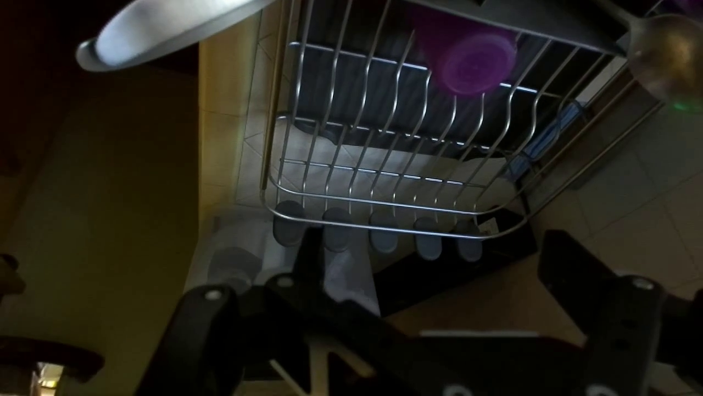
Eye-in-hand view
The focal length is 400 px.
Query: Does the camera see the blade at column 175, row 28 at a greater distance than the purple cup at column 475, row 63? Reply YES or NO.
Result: NO
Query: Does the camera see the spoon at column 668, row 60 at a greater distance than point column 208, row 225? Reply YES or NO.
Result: NO
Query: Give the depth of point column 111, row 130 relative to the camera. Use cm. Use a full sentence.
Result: The range from the camera to point column 111, row 130 is 123.0cm.
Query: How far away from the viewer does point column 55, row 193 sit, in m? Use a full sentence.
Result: Looking through the camera, point column 55, row 193 is about 1.084m away.
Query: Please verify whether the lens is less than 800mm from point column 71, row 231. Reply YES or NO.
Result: NO
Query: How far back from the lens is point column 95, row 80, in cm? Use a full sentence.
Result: Seen from the camera, point column 95, row 80 lies at a depth of 131.1cm.
